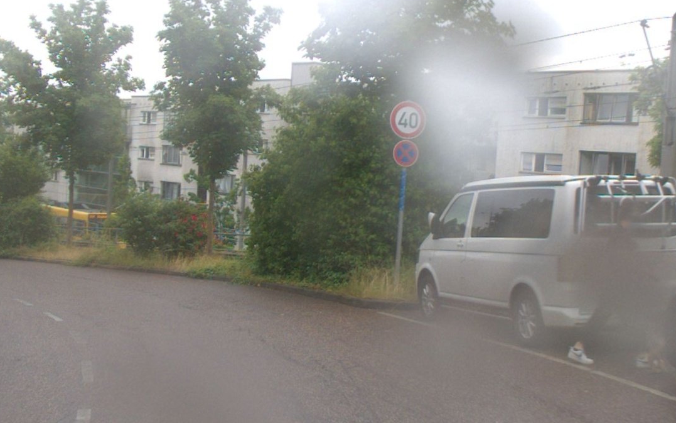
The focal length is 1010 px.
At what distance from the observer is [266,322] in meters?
15.1

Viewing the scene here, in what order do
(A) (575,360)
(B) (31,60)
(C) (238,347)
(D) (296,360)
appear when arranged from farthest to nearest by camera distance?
(B) (31,60)
(C) (238,347)
(D) (296,360)
(A) (575,360)

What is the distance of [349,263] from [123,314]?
4.14 m

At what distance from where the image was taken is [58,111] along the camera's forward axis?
32218 mm

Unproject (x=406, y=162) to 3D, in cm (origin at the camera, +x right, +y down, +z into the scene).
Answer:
(114, -78, 1688)

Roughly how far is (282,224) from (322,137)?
2788 millimetres

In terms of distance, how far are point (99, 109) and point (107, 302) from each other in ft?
43.9

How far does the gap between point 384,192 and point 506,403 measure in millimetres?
9429

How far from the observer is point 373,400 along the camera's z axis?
8910mm

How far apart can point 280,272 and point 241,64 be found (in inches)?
230

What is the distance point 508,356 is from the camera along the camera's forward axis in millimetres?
11245

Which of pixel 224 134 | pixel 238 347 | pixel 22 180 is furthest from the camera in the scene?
pixel 22 180

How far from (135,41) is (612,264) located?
2419 centimetres

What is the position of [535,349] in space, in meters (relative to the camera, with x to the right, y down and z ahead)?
(2.28, 1.52, 11.59)

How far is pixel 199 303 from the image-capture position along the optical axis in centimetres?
1851

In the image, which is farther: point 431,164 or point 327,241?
point 327,241

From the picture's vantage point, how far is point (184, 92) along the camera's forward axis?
83.4 feet

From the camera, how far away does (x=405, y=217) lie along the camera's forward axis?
17.3 metres

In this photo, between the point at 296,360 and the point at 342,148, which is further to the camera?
the point at 342,148

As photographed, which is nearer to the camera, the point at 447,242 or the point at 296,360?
the point at 296,360

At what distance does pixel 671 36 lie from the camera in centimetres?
2257

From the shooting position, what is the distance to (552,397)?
8.76 meters

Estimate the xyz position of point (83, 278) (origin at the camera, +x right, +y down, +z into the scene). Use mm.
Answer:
(-6306, 1588, 25362)
